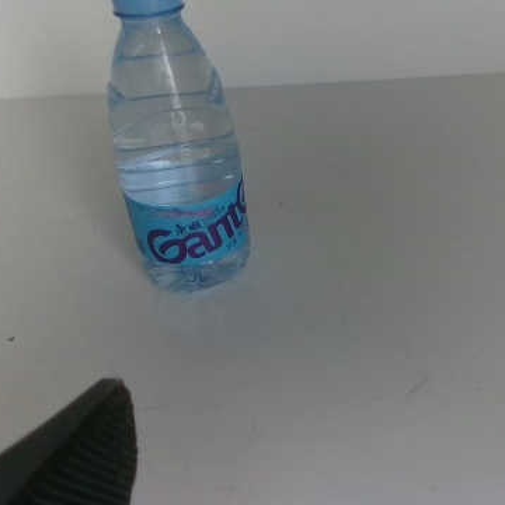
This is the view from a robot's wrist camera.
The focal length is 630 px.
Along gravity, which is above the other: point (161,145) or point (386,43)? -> Point (161,145)
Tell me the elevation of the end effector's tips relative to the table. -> 12.8 cm
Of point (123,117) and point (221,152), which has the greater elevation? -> Point (123,117)
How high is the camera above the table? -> 22.2 cm
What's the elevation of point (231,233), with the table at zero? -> 4.0 cm
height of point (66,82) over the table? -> 1.7 cm
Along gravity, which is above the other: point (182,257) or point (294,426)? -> Point (182,257)
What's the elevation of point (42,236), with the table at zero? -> 0.0 cm
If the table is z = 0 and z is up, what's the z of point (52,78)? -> 2.2 cm
